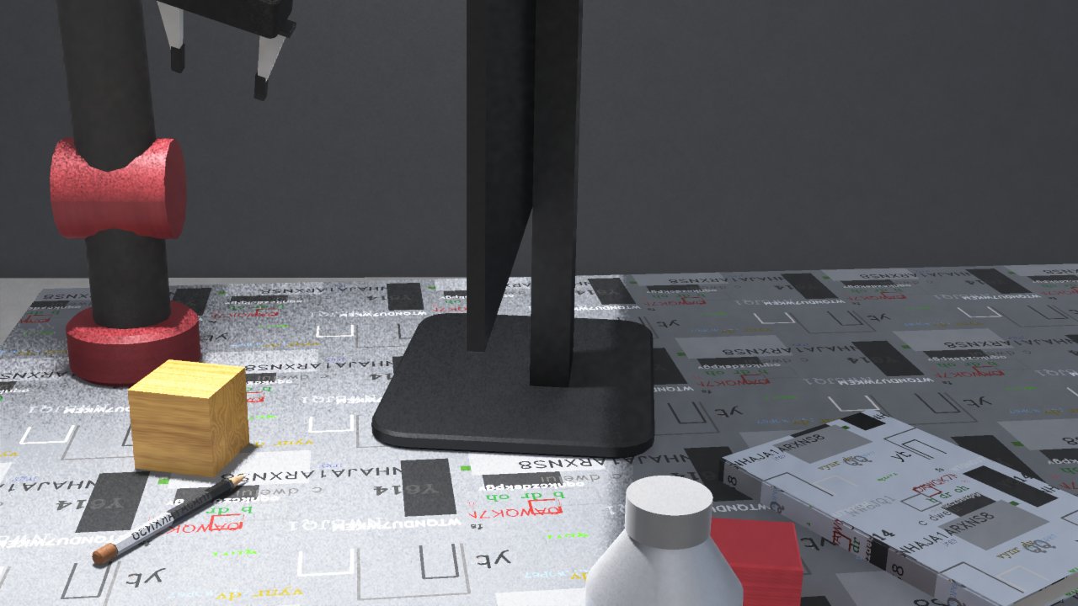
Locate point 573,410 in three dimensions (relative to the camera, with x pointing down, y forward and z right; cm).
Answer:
(6.6, 78.5, 2.1)

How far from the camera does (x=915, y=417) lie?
2.653ft

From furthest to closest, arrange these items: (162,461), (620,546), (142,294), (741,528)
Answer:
(142,294) → (162,461) → (741,528) → (620,546)

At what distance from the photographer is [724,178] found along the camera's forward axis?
131.81 inches

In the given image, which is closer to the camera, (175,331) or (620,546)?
(620,546)

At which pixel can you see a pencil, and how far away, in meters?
(164, 520), 0.654 meters

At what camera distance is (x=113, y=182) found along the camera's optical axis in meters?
0.799

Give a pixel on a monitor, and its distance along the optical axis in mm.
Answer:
(504, 187), 617 mm

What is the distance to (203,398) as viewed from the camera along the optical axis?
698 millimetres

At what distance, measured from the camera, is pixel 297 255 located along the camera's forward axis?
334.2 cm

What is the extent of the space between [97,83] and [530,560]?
39.6cm

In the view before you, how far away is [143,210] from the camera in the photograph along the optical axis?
0.805 meters

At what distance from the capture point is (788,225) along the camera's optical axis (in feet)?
11.156

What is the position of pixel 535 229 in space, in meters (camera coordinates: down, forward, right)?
(-0.045, 0.788, -0.002)

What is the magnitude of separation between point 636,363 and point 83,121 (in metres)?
0.384

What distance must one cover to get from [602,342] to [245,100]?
8.178ft

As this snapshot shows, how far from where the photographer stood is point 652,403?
79.9cm

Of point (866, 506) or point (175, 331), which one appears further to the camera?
point (175, 331)

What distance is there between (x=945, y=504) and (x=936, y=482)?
0.083 ft
